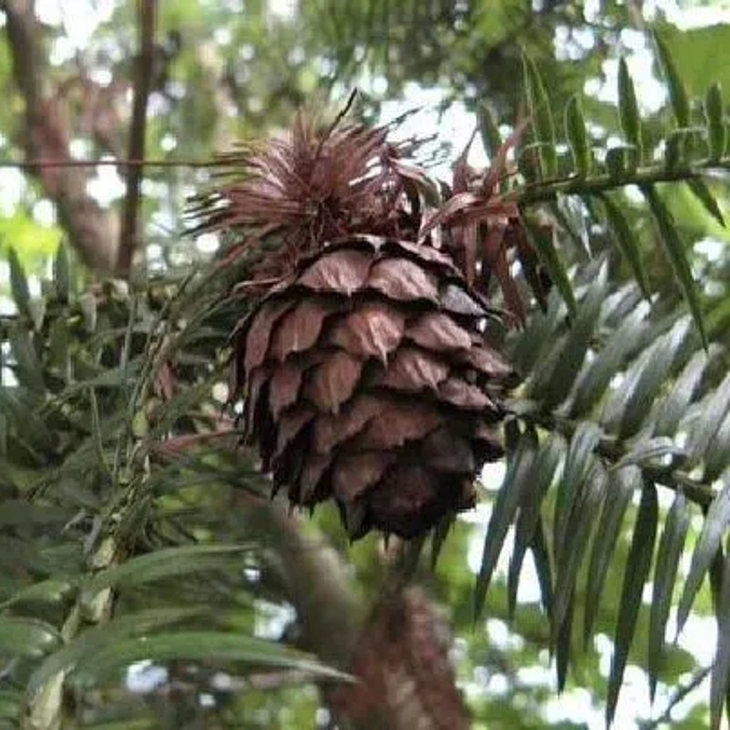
The physical width of the pine cone seen at (366, 323) comes out to 3.5 cm.
Relative to the camera, the pine cone seen at (366, 323) sits at a depth of 26.7 cm.
The maximum extent of the pine cone seen at (366, 323) is roughly 5.2 cm.
